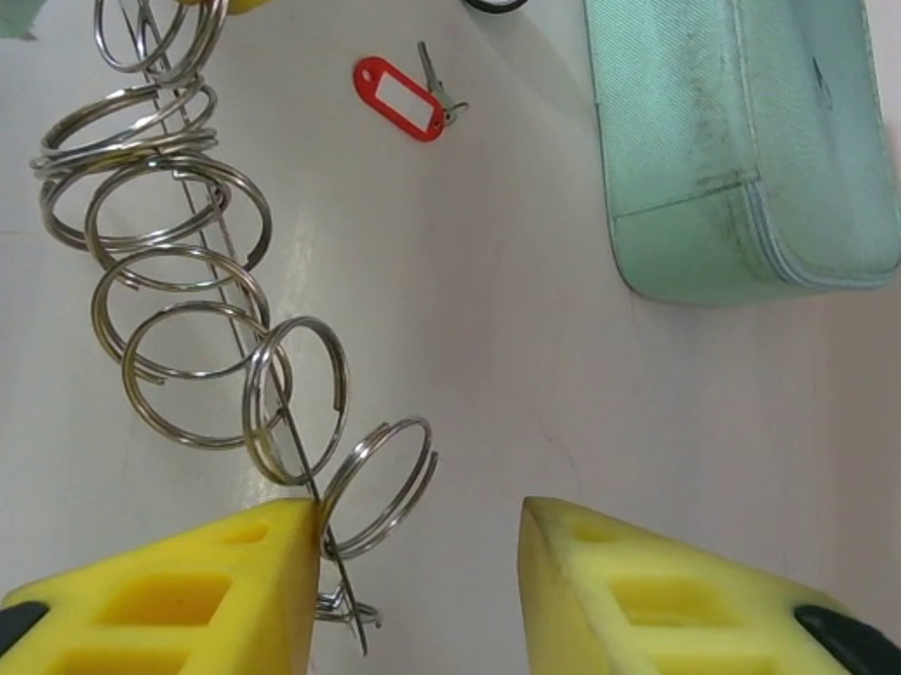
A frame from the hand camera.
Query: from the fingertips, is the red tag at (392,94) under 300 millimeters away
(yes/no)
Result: Yes.
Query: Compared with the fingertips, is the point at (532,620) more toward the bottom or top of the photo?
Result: Bottom.
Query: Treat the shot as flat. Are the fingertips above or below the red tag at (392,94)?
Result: Below.
